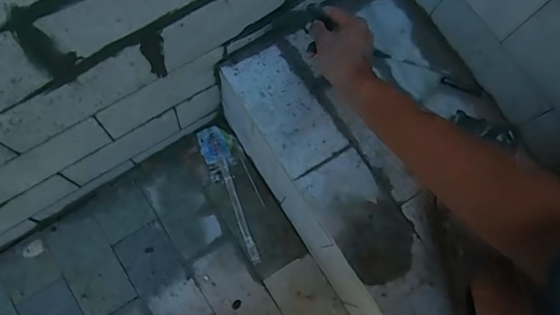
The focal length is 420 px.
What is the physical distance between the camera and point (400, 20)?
2.171 feet

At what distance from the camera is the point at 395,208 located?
0.582 m

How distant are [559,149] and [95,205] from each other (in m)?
0.726

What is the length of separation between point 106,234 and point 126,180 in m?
0.106

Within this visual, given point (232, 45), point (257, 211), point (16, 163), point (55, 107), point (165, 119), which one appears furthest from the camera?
point (257, 211)

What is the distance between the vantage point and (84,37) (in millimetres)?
393

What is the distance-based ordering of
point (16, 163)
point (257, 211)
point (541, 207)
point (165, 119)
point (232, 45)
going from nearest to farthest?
point (541, 207), point (16, 163), point (232, 45), point (165, 119), point (257, 211)

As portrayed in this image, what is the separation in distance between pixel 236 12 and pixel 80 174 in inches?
13.97

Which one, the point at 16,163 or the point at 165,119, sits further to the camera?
the point at 165,119

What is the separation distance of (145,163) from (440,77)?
20.26 inches

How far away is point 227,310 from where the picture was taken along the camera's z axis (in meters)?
0.724

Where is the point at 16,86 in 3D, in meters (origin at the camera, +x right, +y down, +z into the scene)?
(-0.258, -0.070, 0.388)

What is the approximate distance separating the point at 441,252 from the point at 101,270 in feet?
1.848

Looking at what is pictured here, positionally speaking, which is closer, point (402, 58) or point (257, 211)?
point (402, 58)

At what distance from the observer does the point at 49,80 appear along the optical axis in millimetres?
409

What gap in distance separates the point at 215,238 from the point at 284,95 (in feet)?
0.995

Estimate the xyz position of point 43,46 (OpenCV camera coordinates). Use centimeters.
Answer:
(-21.7, -10.2, 36.9)

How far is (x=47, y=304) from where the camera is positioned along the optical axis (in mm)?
703

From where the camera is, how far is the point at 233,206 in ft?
2.520

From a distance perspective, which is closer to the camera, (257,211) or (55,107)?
(55,107)

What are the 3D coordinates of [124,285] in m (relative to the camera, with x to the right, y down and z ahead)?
(-0.283, 0.234, 0.720)

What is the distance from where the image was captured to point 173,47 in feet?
1.650

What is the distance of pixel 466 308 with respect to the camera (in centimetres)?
52.9
